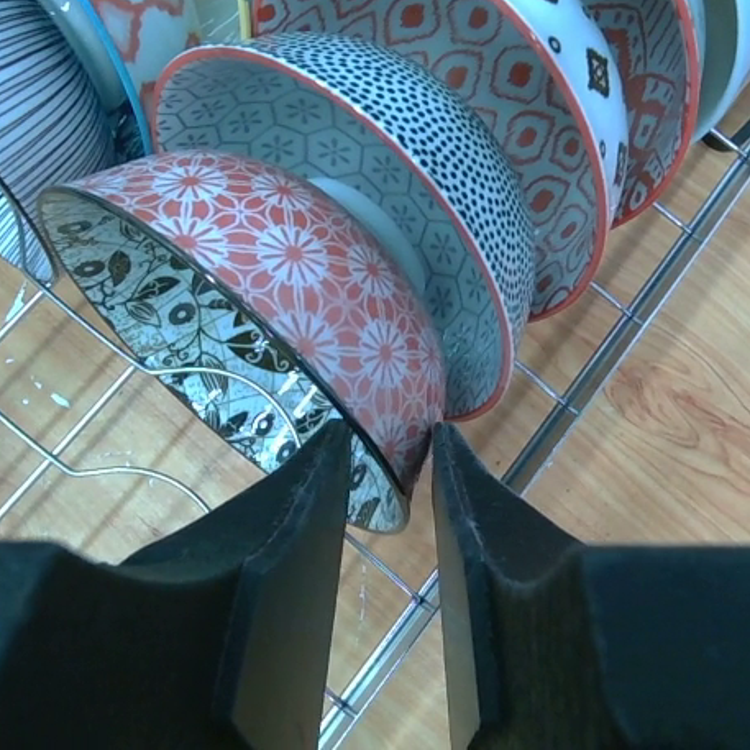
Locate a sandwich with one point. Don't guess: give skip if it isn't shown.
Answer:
skip
Say whether the arm needs to shift left or right to align with the red floral bowl @ <307, 273>. Don't guess: give skip if it isn't shown.
Answer:
left
